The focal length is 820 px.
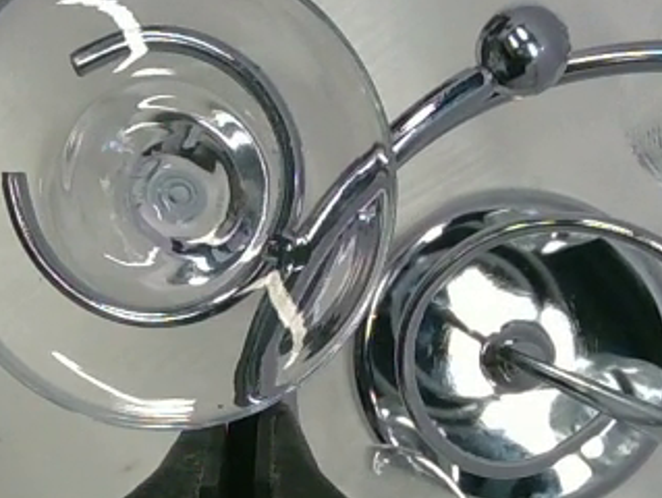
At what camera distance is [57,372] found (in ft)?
0.393

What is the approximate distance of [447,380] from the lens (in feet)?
1.223

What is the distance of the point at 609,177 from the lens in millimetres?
376

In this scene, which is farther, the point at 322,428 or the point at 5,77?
the point at 322,428

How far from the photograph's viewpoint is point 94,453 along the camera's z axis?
0.385 meters

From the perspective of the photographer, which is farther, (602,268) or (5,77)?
(602,268)

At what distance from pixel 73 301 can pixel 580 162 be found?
300mm

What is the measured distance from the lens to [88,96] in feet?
0.400

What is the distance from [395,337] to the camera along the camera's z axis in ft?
1.212

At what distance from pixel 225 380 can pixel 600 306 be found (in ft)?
0.920

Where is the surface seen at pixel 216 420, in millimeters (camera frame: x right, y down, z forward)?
(-18, 27, 124)

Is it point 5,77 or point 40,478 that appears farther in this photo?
point 40,478

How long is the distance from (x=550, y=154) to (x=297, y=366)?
27.7 centimetres

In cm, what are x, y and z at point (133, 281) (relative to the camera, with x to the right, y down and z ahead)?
(-3.1, 0.5, 12.5)

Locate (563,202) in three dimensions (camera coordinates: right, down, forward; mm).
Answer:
(104, -20, 375)

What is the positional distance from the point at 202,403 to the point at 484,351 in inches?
10.34

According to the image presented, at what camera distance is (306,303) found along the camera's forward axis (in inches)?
5.09

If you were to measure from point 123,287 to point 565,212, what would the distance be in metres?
0.282

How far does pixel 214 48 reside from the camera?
4.90 inches

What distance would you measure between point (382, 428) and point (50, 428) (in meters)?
0.162

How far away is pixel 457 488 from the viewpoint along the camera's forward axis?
375 mm
